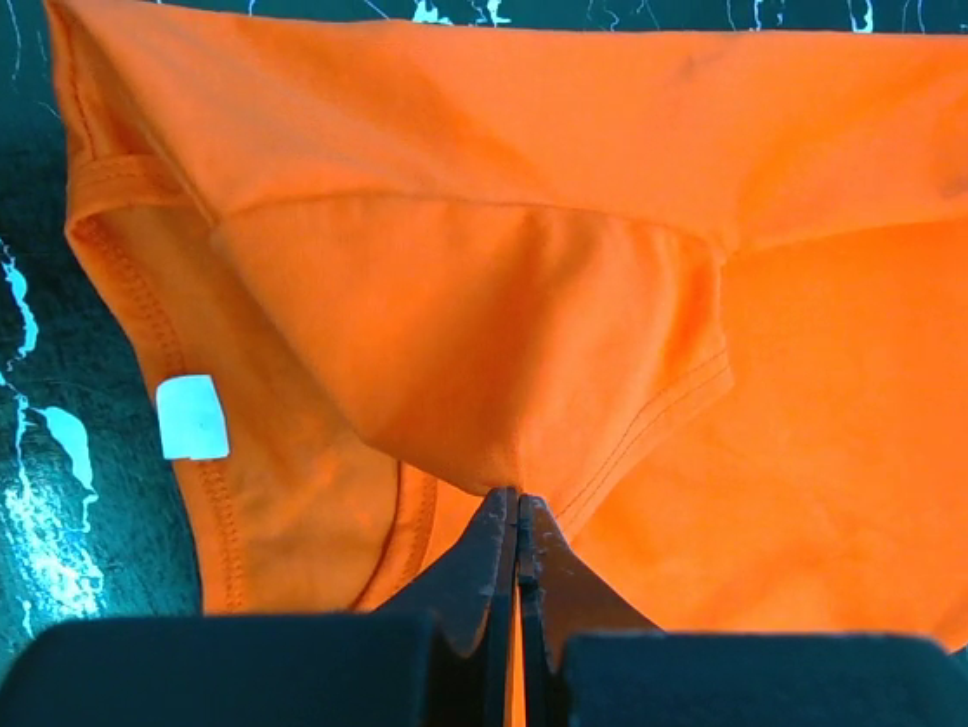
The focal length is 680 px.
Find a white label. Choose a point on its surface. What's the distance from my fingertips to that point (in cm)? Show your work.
Where the fingertips would meet: at (519, 510), depth ≈ 14.9 cm
White label: at (189, 419), depth ≈ 20.9 cm
Forward = object depth − fingertip depth = 20.9 − 14.9 = 6.0 cm
Right of the fingertips ≈ -10.3 cm
Down from the fingertips ≈ -2.0 cm
Straight-line distance = √(forward² + right² + down²) = √(6.0² + (-10.3)² + (-2.0)²) = 12.1 cm
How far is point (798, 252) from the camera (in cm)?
32.2
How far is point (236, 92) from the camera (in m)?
0.18
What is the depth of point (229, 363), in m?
0.22
